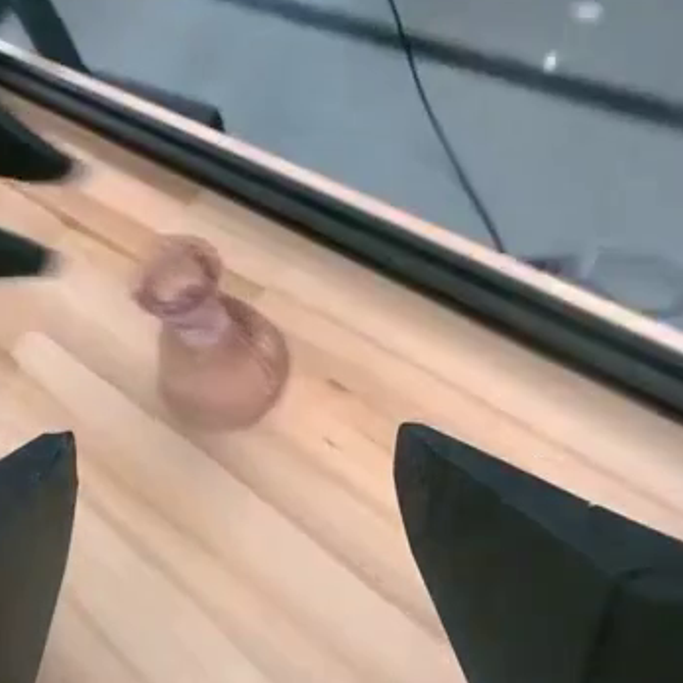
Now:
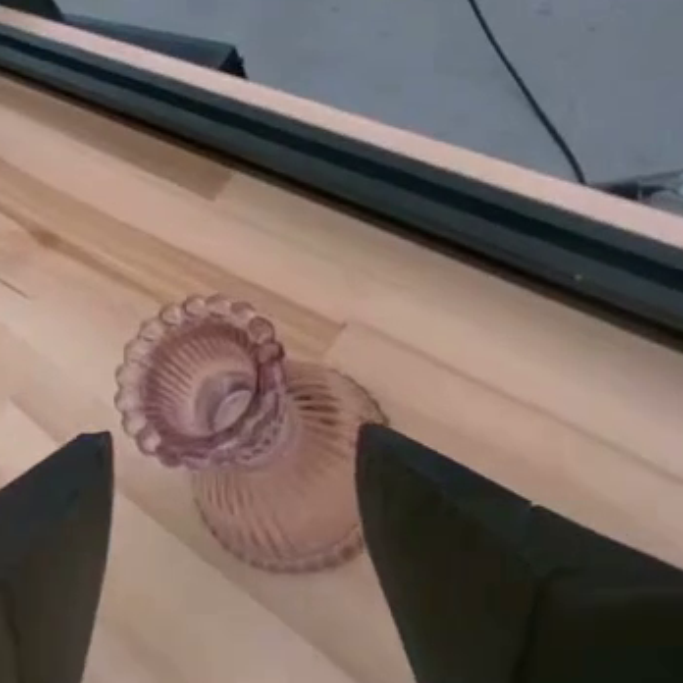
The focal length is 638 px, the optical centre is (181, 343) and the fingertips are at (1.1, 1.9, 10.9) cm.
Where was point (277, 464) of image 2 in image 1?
[211, 350]
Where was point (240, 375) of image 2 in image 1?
[198, 280]
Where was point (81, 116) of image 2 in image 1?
[99, 142]
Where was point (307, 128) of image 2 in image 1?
[259, 168]
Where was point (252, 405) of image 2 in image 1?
[198, 300]
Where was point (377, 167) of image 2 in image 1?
[304, 198]
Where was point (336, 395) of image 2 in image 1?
[255, 327]
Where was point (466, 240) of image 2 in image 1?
[367, 253]
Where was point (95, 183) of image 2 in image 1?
[107, 188]
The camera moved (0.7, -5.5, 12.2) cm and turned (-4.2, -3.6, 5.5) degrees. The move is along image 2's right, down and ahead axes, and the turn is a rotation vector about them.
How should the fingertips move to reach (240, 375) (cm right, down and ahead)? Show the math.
Same point in image 1: (198, 280)
Lens distortion: small
Corrected for the turn = (198, 280) rotated by (4.2, 3.6, -5.5) degrees = (230, 229)
Disparity in y = 229 − 375 = -146 px
Pixels from centre = 229 − 343 = -114 px
Depth = (focal length × move down − pixels from centre × move ahead) ÷ disparity = (638 × (-5.5) − (-114) × 12.2) ÷ (-146) = (-3509 − (-1390.8)) ÷ (-146) = -2118.2 ÷ (-146) = 14.5 cm
Right of the camera = (x − centre x) × depth ÷ focal length = (240 − 181) × 14.5 ÷ 638 = 1.3 cm
Down from the camera = (y − centre y) × depth ÷ focal length = (375 − 343) × 14.5 ÷ 638 = 0.7 cm
From the fingertips = (right, down, depth) − fingertips = (1.3, 0.7, 14.5) − (1.1, 1.9, 10.9) = (0.2, -1.2, 3.6) cm
Between the fingers? no
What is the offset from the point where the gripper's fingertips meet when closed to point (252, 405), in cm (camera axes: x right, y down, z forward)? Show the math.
Same point in image 1: (198, 300)
Lens distortion: small
Corrected for the turn = (198, 300) rotated by (4.2, 3.6, -5.5) degrees = (232, 249)
Disparity in y = 249 − 405 = -156 px
Pixels from centre = 249 − 343 = -94 px
Depth = (focal length × move down − pixels from centre × move ahead) ÷ disparity = (638 × (-5.5) − (-94) × 12.2) ÷ (-156) = (-3509 − (-1146.8)) ÷ (-156) = -2362.2 ÷ (-156) = 15.1 cm
Right of the camera = (x − centre x) × depth ÷ focal length = (252 − 181) × 15.1 ÷ 638 = 1.7 cm
Down from the camera = (y − centre y) × depth ÷ focal length = (405 − 343) × 15.1 ÷ 638 = 1.5 cm
From the fingertips = (right, down, depth) − fingertips = (1.7, 1.5, 15.1) − (1.1, 1.9, 10.9) = (0.6, -0.4, 4.2) cm
Between the fingers? no
